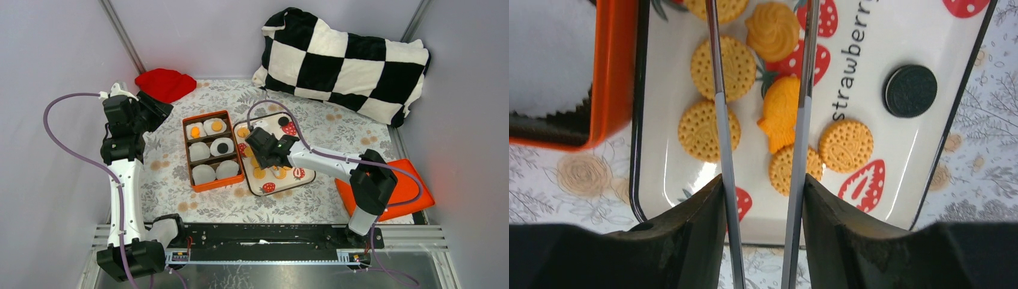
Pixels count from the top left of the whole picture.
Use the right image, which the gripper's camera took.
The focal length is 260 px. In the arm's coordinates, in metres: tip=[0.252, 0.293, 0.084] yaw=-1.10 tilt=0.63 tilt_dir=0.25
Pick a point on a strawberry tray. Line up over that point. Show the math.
Strawberry tray: at (638, 181)
Spot straight below the gripper: (751, 146)
Gap right in the picture ≈ -0.090 m
Gap up in the picture ≈ -0.021 m
Picture right, in the arm's axes = (cos(yaw), sin(yaw)) = (cos(-1.10), sin(-1.10)) = (0.454, -0.891)
Picture up, in the arm's axes = (-sin(yaw), cos(yaw)) = (0.891, 0.454)
Move = gap right × picture right + gap up × picture up = -0.090 × (0.454, -0.891) + (-0.021) × (0.891, 0.454) = (-0.060, 0.071) m
New position = tip + move = (0.252, 0.293) + (-0.060, 0.071) = (0.192, 0.364) m
Length of the move = √((-0.060)² + 0.071²) = 0.093 m
Lined up before the move (within 0.02 m)? 0.093 ≥ 0.02, so no
